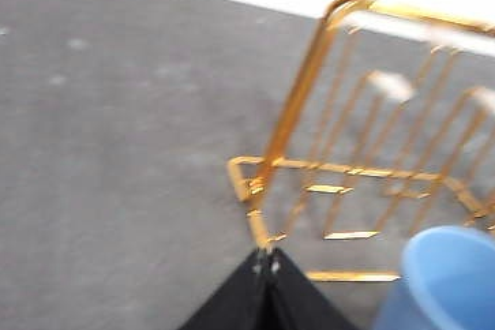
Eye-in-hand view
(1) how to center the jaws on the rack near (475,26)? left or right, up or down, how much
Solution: Right by 13.2 cm, up by 0.4 cm.
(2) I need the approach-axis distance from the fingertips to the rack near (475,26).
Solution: Around 28.1 cm.
